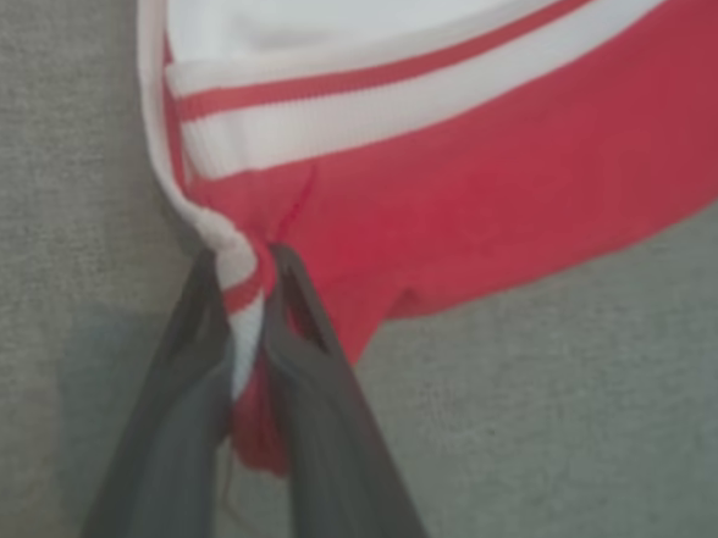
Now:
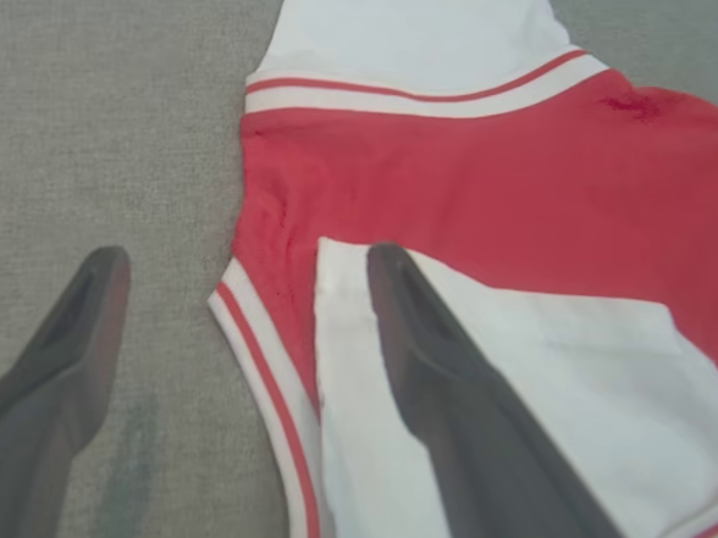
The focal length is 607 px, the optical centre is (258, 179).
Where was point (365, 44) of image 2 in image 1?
out of view
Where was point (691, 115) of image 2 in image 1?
out of view
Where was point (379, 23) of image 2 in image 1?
out of view
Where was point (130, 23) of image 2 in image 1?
out of view
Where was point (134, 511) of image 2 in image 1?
out of view
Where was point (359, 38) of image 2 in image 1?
out of view
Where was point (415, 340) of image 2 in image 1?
on the gripper
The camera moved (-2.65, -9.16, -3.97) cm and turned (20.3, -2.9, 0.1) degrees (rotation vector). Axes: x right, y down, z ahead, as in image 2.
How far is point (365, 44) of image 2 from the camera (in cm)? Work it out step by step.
Match in image 1: out of view, so can't triangulate
Depth: about 26.5 cm
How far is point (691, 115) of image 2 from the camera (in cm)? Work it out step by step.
Match in image 1: out of view, so can't triangulate
Depth: about 25.8 cm
